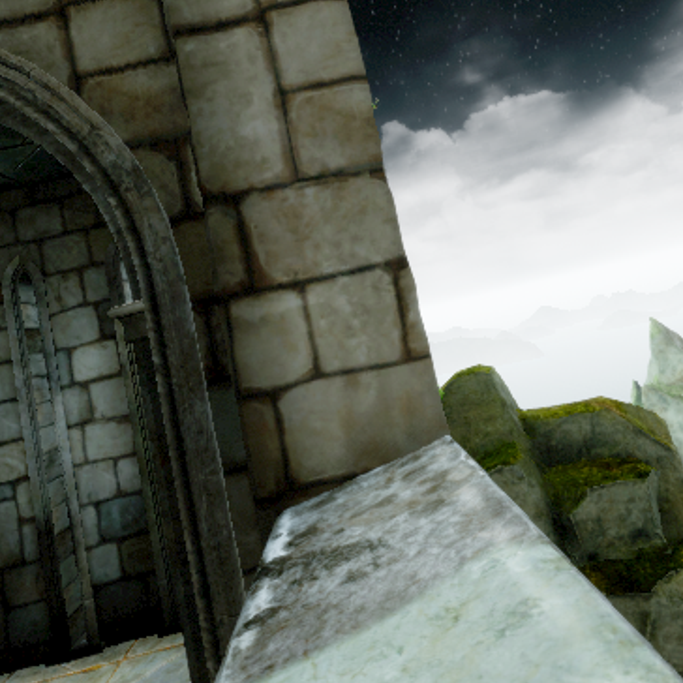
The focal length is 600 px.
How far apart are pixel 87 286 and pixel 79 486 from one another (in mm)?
1828

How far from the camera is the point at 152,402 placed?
103 inches

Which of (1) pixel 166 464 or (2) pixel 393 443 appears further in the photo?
(1) pixel 166 464

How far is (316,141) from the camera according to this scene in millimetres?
2181

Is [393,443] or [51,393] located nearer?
[393,443]

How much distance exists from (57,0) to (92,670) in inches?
204

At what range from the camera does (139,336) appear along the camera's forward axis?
2591 mm

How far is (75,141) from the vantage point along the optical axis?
8.23 feet

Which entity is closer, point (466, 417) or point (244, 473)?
point (244, 473)

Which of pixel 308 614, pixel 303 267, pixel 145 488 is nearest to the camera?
pixel 308 614

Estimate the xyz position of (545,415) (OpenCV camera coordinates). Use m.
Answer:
(1.81, 0.62, 5.44)

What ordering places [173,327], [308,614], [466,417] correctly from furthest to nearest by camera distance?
1. [466,417]
2. [173,327]
3. [308,614]

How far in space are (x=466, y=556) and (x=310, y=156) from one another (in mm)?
1500

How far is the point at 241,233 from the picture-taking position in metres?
2.20

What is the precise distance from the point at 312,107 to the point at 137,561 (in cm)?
498

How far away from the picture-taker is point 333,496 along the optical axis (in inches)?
83.1

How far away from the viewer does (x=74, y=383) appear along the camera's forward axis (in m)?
5.89

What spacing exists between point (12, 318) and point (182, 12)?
4.55 m

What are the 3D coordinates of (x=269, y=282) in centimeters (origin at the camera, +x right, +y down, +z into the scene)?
(-26, -23, 220)

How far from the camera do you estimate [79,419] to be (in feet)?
19.3

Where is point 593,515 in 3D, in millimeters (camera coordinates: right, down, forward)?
(1955, 1293, 4840)

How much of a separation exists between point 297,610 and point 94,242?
5.27 metres

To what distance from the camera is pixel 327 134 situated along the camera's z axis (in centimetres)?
218
